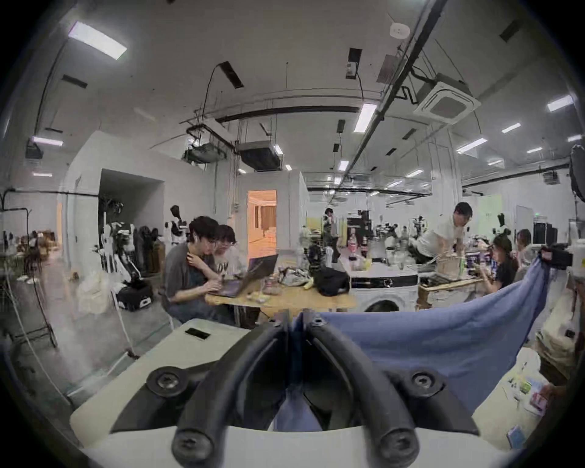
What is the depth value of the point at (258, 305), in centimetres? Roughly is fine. ~98 cm
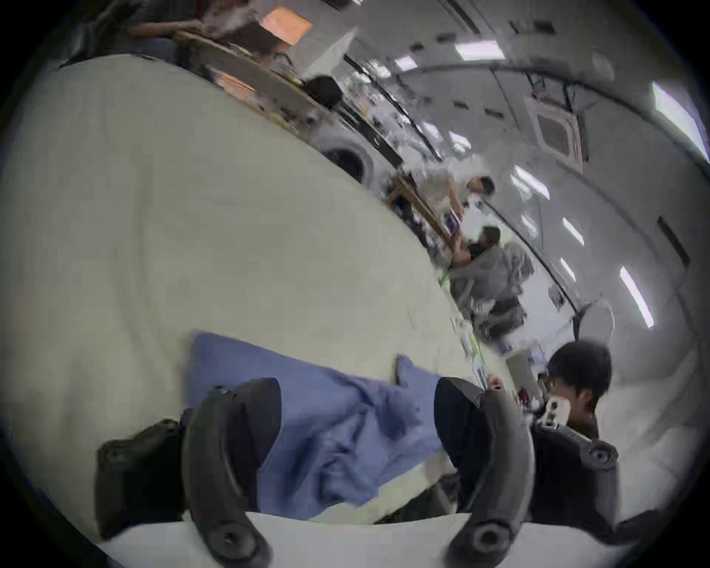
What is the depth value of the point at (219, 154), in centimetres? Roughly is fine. ~27 cm
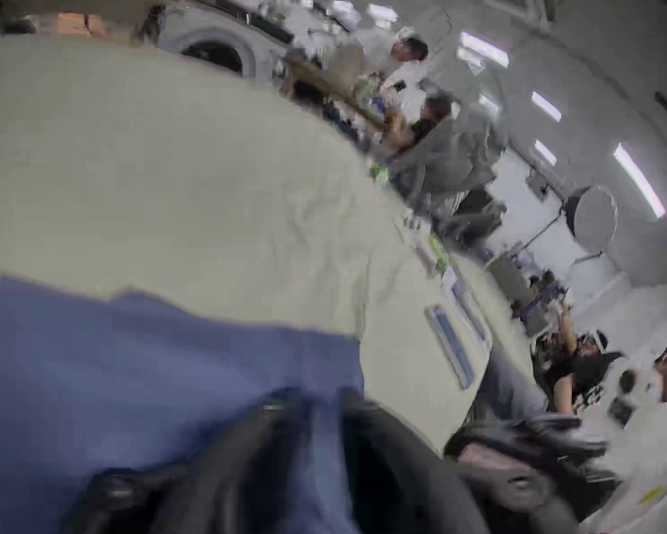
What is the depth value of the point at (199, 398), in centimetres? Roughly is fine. ~10 cm
